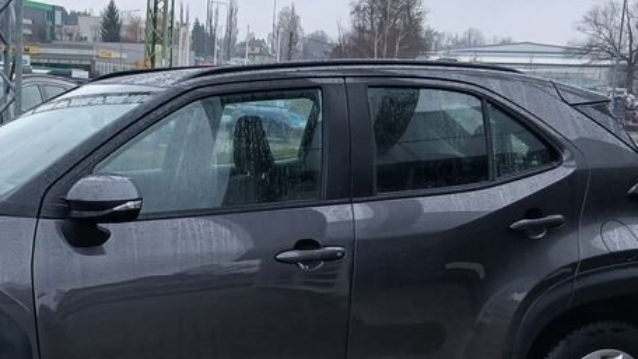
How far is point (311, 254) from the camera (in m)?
3.392
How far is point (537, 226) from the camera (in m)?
3.716
